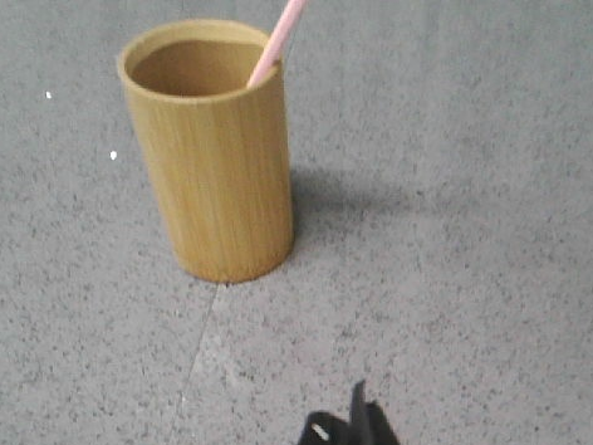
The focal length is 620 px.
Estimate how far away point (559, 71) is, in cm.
54.1
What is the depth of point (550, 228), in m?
0.413
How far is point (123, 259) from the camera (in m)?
0.401
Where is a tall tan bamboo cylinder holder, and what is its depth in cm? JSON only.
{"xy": [209, 131], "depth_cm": 30.0}
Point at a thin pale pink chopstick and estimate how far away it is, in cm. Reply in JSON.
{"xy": [287, 28], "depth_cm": 29.3}
